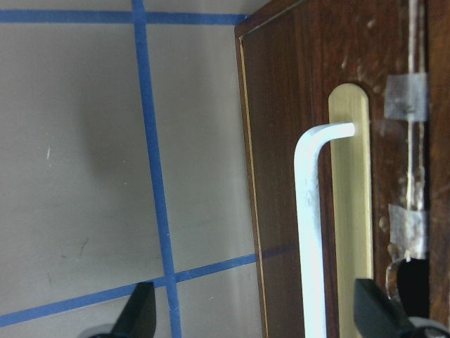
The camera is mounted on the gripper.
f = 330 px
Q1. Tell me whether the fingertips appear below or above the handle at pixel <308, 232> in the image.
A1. Below.

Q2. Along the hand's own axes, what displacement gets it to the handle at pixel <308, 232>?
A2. Right: 32 millimeters, up: 22 millimeters and forward: 20 millimeters.

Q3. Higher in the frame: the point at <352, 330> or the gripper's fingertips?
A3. The gripper's fingertips.

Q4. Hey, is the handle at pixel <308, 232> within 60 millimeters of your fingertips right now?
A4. Yes.

